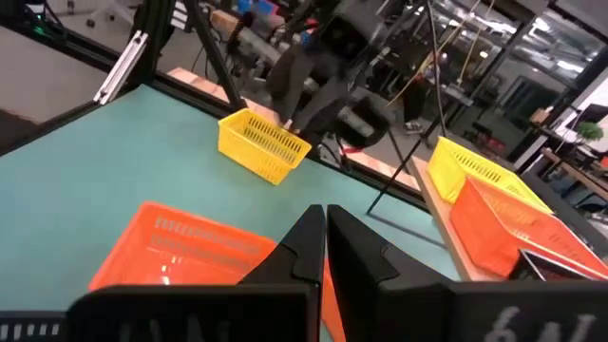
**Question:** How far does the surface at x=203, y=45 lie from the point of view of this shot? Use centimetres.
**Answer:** 59.3 centimetres

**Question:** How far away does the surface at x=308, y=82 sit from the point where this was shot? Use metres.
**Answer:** 0.276 metres

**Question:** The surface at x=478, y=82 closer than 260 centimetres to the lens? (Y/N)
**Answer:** N

